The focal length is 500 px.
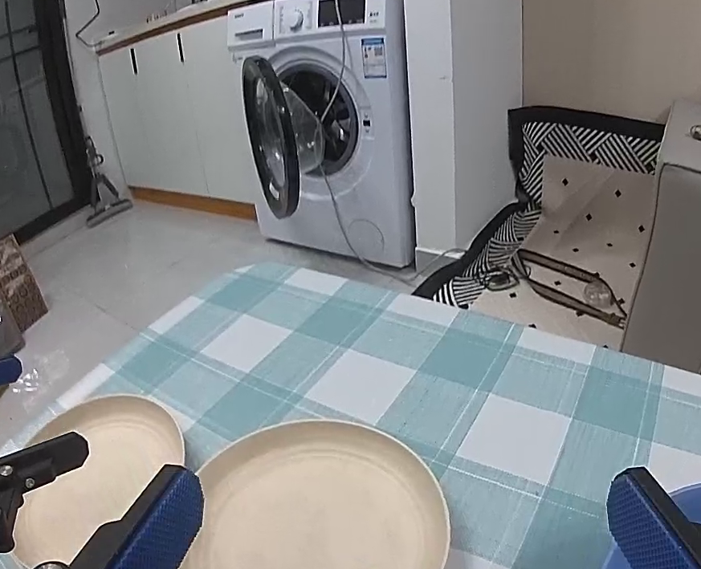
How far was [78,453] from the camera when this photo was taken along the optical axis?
207 mm

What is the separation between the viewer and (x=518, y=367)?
438 millimetres

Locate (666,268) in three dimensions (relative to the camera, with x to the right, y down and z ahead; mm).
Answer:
(580, -43, 779)

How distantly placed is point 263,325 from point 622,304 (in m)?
1.071

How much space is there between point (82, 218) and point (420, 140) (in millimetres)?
1930

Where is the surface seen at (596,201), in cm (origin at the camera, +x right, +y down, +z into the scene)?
(83.6, -30.3, 153.6)

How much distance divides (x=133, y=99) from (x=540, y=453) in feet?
7.693

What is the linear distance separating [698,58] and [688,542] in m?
1.593

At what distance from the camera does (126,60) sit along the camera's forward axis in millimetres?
1972

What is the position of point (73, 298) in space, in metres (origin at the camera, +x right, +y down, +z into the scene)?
(-1.072, 0.029, 1.685)

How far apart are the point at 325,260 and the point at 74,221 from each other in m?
1.562

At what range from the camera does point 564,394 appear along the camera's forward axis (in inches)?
15.69

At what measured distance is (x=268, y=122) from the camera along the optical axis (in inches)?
57.33

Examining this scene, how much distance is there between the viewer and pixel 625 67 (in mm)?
1267

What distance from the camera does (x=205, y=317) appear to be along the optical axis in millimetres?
583

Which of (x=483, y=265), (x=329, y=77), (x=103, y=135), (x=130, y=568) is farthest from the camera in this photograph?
(x=103, y=135)

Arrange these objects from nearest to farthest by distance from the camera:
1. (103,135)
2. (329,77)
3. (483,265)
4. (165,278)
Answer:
(329,77) < (483,265) < (165,278) < (103,135)

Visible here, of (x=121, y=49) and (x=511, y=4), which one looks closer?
(x=511, y=4)

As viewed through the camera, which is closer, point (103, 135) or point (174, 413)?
point (174, 413)

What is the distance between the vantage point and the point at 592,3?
1.226m

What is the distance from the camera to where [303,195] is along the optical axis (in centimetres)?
156.0

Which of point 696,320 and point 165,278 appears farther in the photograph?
point 165,278

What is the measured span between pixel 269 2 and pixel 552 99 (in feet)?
3.165
